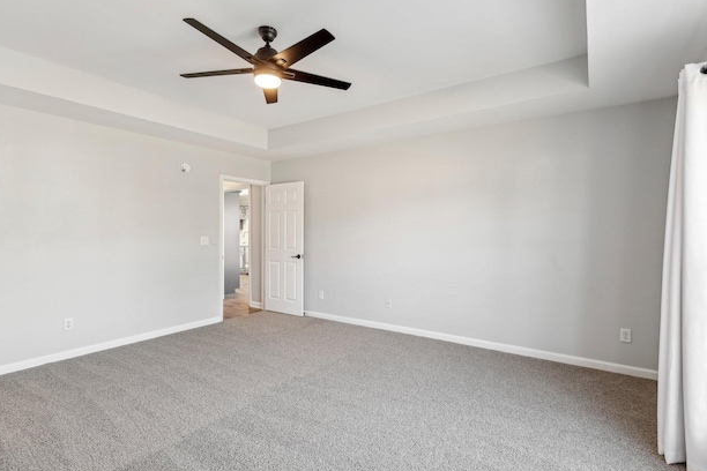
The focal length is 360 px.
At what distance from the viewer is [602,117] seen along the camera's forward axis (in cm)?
338

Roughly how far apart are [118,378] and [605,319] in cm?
446

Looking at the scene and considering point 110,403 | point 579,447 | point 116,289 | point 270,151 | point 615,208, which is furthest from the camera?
point 270,151

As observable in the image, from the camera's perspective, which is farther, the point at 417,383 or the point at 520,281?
the point at 520,281

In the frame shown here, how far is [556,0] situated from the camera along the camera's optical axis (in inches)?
86.3

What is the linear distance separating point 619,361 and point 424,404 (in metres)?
2.01

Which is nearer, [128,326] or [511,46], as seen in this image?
[511,46]

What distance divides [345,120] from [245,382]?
297cm

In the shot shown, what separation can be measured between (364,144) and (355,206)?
2.72 feet

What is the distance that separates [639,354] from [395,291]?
8.19 ft

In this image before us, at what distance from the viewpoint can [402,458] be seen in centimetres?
210

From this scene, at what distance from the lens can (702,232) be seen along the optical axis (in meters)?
1.94

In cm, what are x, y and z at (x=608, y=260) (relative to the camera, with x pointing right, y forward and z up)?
(238, 337, -23)

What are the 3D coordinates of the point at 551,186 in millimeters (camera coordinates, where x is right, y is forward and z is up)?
(1988, 3620, 494)

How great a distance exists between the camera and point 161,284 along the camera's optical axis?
14.9 feet

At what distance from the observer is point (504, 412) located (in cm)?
262

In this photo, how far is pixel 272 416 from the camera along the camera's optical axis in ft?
8.44

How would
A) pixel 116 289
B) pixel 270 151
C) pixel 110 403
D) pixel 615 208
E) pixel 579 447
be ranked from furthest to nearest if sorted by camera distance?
pixel 270 151 → pixel 116 289 → pixel 615 208 → pixel 110 403 → pixel 579 447

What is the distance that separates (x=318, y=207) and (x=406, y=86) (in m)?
2.36

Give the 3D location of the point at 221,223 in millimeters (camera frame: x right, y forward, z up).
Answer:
(-1874, 5160, 175)

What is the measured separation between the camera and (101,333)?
4.00 m

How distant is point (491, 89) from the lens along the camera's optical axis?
3314 mm

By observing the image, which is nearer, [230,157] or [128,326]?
[128,326]
